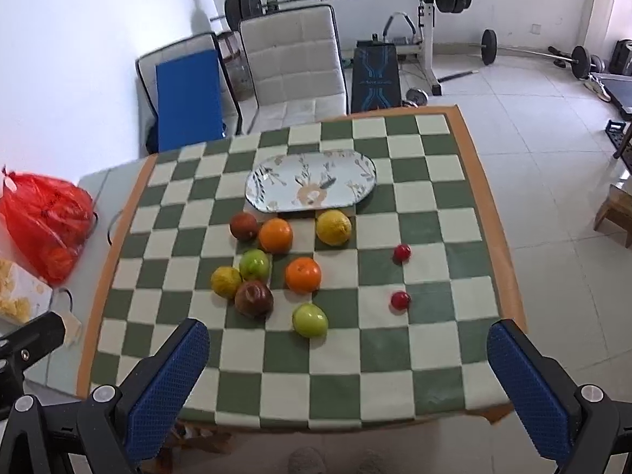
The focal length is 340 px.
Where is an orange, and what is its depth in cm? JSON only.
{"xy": [303, 274], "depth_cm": 56.3}
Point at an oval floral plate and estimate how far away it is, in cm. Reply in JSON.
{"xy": [321, 179], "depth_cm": 71.4}
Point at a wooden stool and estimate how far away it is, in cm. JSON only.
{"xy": [619, 208], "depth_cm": 119.0}
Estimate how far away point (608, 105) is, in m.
1.86
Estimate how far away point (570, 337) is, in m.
1.10
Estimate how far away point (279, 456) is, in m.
1.01
